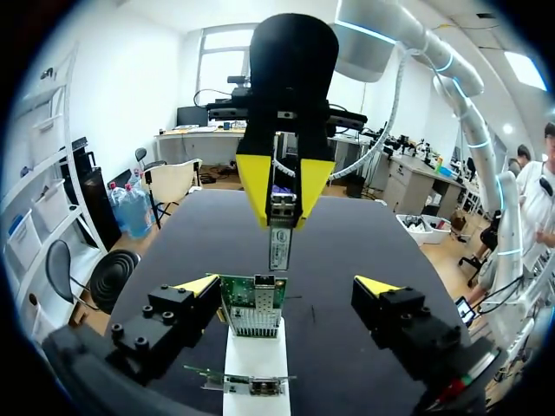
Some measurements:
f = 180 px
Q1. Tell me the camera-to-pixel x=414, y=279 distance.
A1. 312 millimetres

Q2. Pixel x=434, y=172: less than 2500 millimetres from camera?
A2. yes

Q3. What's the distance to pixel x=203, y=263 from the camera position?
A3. 313 millimetres

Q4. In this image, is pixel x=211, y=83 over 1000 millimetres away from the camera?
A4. yes

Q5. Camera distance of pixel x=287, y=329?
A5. 227 millimetres

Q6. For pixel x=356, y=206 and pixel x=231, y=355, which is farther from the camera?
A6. pixel x=356, y=206

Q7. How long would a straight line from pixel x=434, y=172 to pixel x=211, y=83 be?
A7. 3505 millimetres

